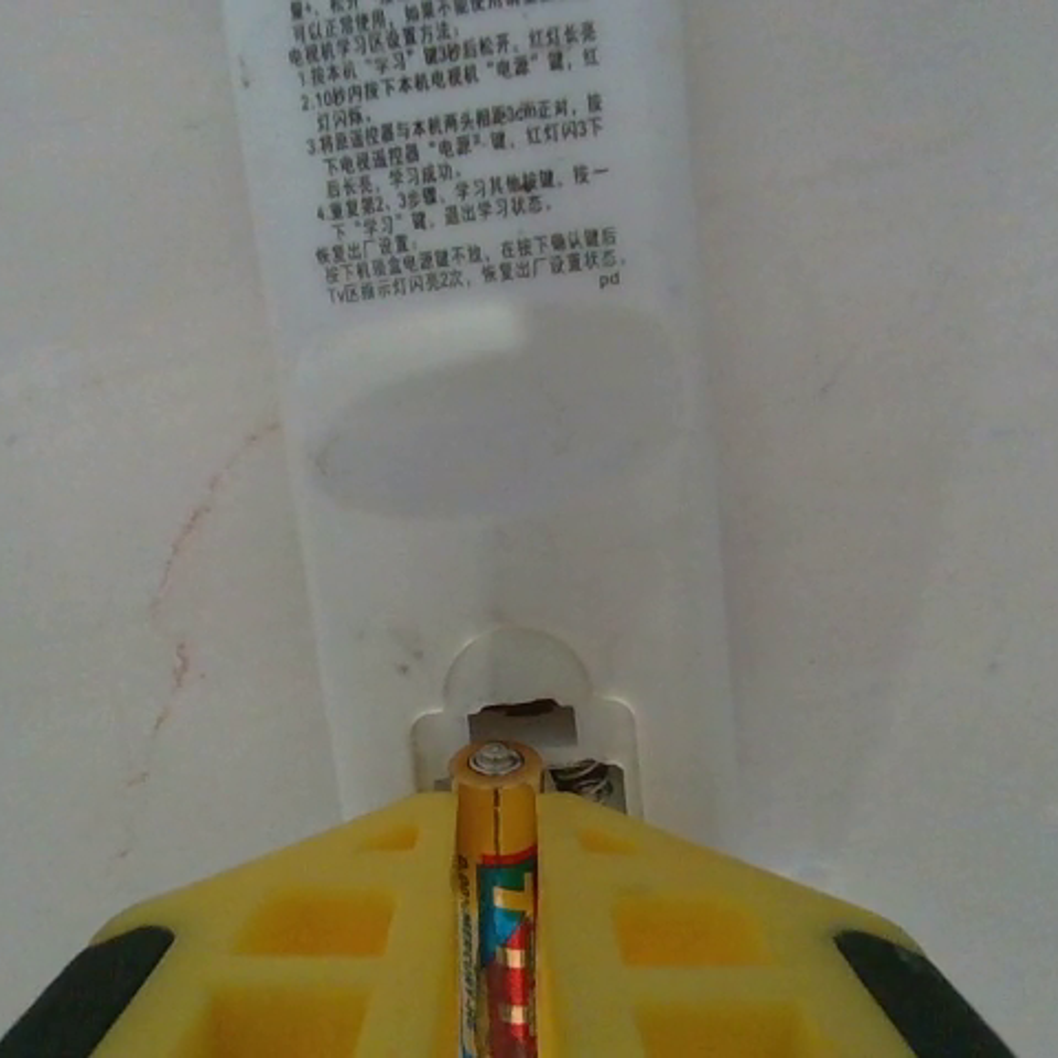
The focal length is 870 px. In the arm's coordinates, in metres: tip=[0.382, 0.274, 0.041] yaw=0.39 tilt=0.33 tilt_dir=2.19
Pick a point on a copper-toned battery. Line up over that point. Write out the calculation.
Copper-toned battery: pixel (497, 776)
Where the gripper would land: (501, 838)
Gap right in the image ~ 0.000 m
Gap up in the image ~ 0.009 m
Image right, in the arm's axes = (cos(yaw), sin(yaw)) = (cos(0.39), sin(0.39)) = (0.925, 0.380)
Image up, in the arm's axes = (-sin(yaw), cos(yaw)) = (-0.380, 0.925)
Move = gap right * image right + gap up * image up = 0.000 * (0.925, 0.380) + 0.009 * (-0.380, 0.925) = (-0.003, 0.008) m
Target = tip + move = (0.382, 0.274) + (-0.003, 0.008) = (0.379, 0.282) m
Length of the move = sqrt((-0.003)**2 + 0.008**2) = 0.009 m
Lined up already (within 0.02 m)? 0.009 < 0.02, so yes
